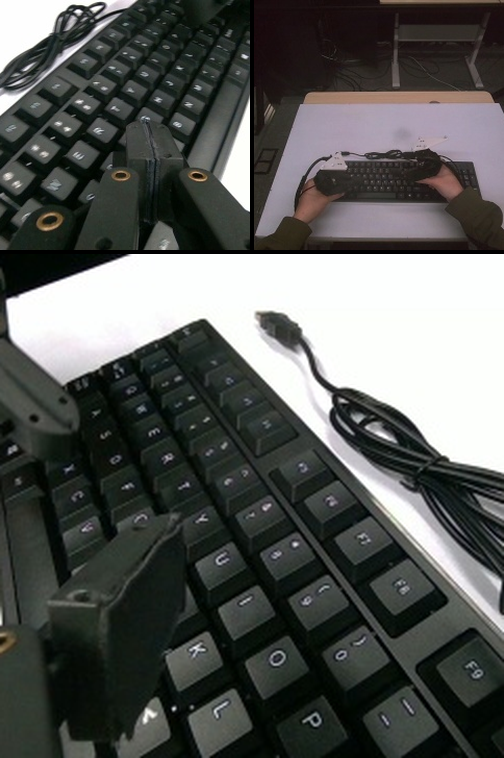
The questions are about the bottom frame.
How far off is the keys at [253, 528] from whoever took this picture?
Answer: The camera sees the keys at [253, 528] at a depth of 15.2 centimetres.
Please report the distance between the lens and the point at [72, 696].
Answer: The range from the camera to the point at [72, 696] is 6.7 centimetres.
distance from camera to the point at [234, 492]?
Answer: Looking through the camera, the point at [234, 492] is about 16.4 centimetres away.
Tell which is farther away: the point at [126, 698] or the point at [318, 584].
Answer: Checking the point at [126, 698] against the point at [318, 584], the farther from the camera turns out to be the point at [318, 584].
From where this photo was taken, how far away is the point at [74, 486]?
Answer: From where the picture was taken, the point at [74, 486] is about 19.1 centimetres away.
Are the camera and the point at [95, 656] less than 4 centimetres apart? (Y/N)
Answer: N
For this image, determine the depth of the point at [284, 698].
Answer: From the look of it, the point at [284, 698] is 11.7 centimetres from the camera.
